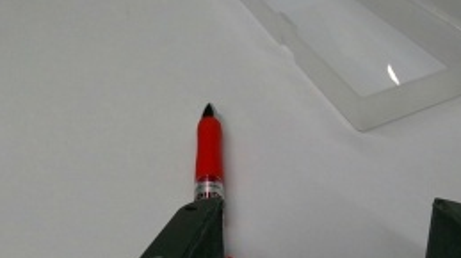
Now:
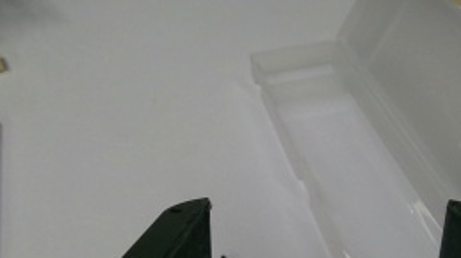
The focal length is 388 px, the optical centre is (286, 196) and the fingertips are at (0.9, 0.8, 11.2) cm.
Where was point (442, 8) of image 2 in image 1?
out of view
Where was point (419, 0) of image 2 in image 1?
out of view
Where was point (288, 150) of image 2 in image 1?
[267, 22]
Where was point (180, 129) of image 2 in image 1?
[155, 28]
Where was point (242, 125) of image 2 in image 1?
[219, 15]
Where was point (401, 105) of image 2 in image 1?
out of view
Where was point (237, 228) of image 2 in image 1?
[222, 88]
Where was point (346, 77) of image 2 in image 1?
out of view
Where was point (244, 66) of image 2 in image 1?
out of view
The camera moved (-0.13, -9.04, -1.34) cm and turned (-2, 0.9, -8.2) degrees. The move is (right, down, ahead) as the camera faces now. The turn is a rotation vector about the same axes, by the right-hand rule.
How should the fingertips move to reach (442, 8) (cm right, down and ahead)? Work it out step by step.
In image 1: out of view, so can't triangulate
Depth ≈ 25.0 cm
Right of the camera ≈ 10.1 cm
Down from the camera ≈ -12.3 cm
Offset = (right, down, depth) − fingertips = (10.1, -12.3, 25.0) − (0.9, 0.8, 11.2) = (9.2, -13.1, 13.8) cm
If I closed now, would that point be between the fingertips? no
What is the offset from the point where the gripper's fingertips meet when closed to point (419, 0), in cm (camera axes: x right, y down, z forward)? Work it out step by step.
In image 1: out of view, so can't triangulate
Depth ≈ 26.6 cm
Right of the camera ≈ 9.2 cm
Down from the camera ≈ -13.6 cm
Offset = (right, down, depth) − fingertips = (9.2, -13.6, 26.6) − (0.9, 0.8, 11.2) = (8.3, -14.4, 15.4) cm
If I closed now, would that point be between the fingertips? no
